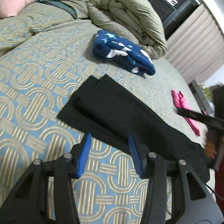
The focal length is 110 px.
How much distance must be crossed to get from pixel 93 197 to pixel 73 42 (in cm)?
43.8

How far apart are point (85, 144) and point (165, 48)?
30.80 inches

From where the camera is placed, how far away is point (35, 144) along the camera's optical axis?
122 millimetres

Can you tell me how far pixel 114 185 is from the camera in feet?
0.492

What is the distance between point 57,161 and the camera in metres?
0.066

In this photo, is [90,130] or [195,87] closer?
[90,130]

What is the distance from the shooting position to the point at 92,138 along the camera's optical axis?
18.2cm

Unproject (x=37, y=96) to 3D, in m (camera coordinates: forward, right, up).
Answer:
(0.158, -0.138, 0.028)

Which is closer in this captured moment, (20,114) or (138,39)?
(20,114)

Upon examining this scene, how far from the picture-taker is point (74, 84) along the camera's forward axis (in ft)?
0.724

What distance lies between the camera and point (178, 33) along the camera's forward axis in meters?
1.345

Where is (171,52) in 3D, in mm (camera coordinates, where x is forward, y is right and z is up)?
(1739, 1272, 1261)

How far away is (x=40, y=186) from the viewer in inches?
1.73

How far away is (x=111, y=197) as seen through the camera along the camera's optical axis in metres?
0.134

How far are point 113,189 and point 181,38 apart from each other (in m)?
2.502

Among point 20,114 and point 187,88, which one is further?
point 187,88

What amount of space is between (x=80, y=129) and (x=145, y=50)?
69.8cm
